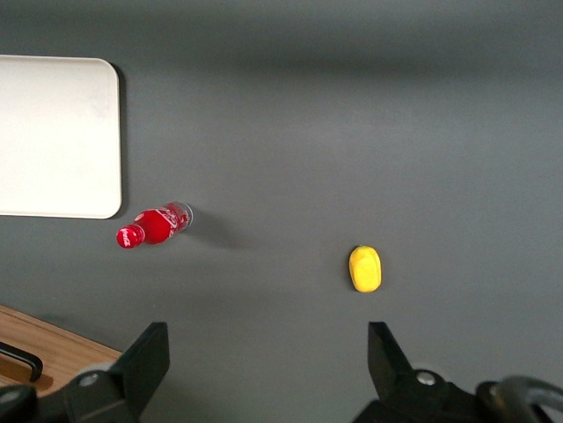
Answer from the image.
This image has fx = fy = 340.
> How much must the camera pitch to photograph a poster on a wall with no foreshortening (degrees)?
83 degrees
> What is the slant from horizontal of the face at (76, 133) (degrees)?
0 degrees
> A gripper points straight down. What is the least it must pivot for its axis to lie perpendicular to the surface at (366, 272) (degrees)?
3 degrees
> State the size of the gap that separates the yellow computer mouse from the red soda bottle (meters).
0.27 m
